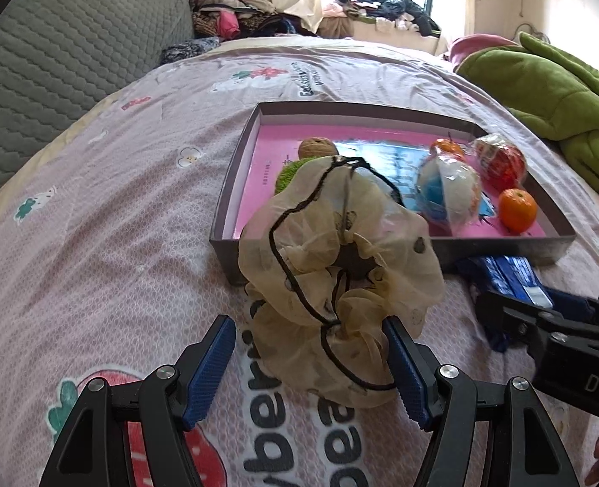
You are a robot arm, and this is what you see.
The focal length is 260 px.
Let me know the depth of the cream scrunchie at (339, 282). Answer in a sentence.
Relative to the camera, the cream scrunchie at (339, 282) sits at a depth of 11.2 cm.
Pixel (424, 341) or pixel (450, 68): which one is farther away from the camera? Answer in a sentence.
Of pixel (424, 341) and pixel (450, 68), the more remote from the camera is pixel (450, 68).
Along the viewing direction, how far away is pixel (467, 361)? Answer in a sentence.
The camera is separated from pixel (467, 361) by 10.5 cm.
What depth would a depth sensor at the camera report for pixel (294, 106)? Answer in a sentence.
The camera's distance to pixel (294, 106) comes out to 28.2 cm.
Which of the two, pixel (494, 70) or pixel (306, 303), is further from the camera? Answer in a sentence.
Of the pair pixel (494, 70) and pixel (306, 303), the one farther out is pixel (494, 70).
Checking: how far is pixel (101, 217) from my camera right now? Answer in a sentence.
Along the camera's viewing axis, pixel (101, 217) is 17.9 cm out.
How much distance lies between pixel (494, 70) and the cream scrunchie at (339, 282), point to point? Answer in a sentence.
distance from pixel (494, 70) to the cream scrunchie at (339, 282) is roughly 83.0 cm
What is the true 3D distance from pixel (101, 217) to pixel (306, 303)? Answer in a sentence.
Between pixel (101, 217) and pixel (306, 303), the distance is 19.8 cm.
